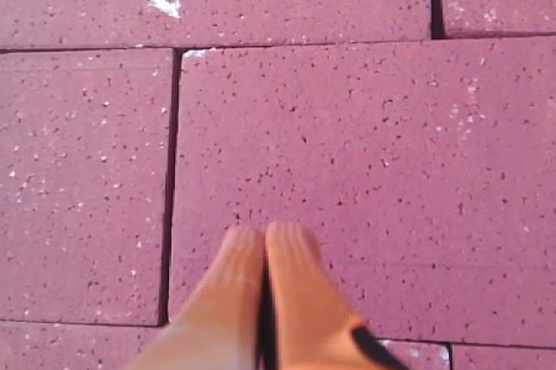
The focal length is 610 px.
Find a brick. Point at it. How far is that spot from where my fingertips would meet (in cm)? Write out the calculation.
Where the fingertips would meet: at (267, 269), depth ≈ 12.0 cm
Brick: at (21, 183), depth ≈ 27.4 cm
Forward = object depth − fingertip depth = 27.4 − 12.0 = 15.4 cm
Right of the fingertips ≈ -11.1 cm
Down from the fingertips ≈ 0.2 cm
Distance = √(forward² + right² + down²) = √(15.4² + (-11.1)² + 0.2²) = 19.0 cm
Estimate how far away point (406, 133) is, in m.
0.25
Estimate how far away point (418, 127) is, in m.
0.25
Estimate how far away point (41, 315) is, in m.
0.26
